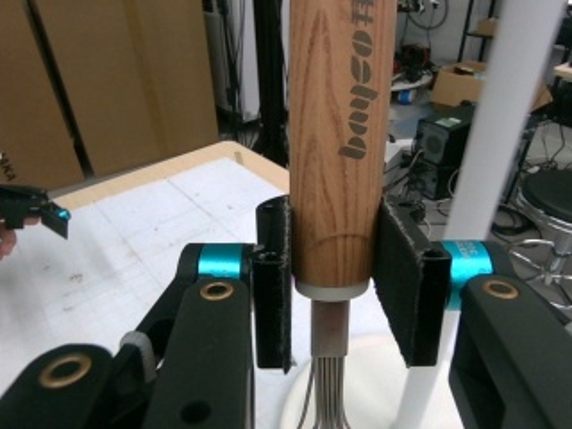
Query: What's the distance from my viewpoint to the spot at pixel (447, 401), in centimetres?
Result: 33.9 centimetres, roughly.
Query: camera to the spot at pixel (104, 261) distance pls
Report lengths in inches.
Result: 21.1 inches from the camera.
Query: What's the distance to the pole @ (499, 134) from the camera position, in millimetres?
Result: About 157 millimetres from the camera.
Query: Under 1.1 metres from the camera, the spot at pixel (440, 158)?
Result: No.
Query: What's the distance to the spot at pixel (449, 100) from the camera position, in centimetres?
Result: That's 271.1 centimetres.
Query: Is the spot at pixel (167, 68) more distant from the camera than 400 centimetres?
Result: No.
